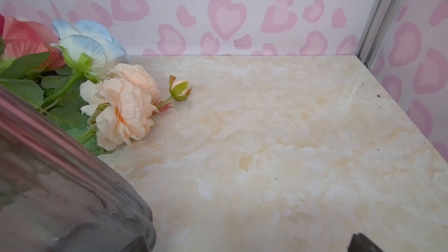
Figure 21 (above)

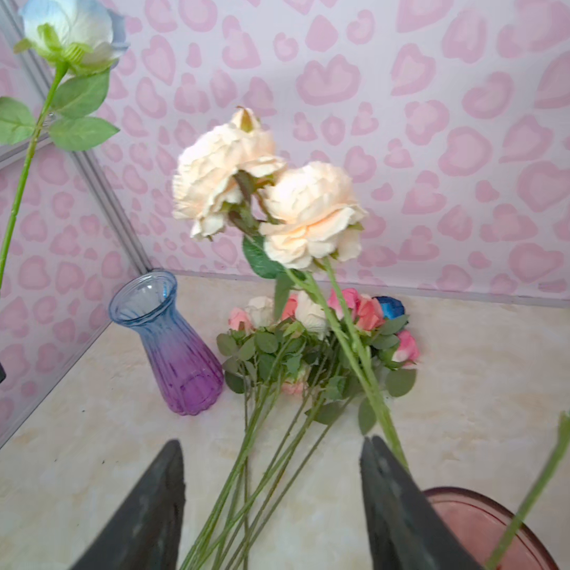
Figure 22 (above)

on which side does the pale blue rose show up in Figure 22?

left

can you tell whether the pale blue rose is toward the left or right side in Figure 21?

left

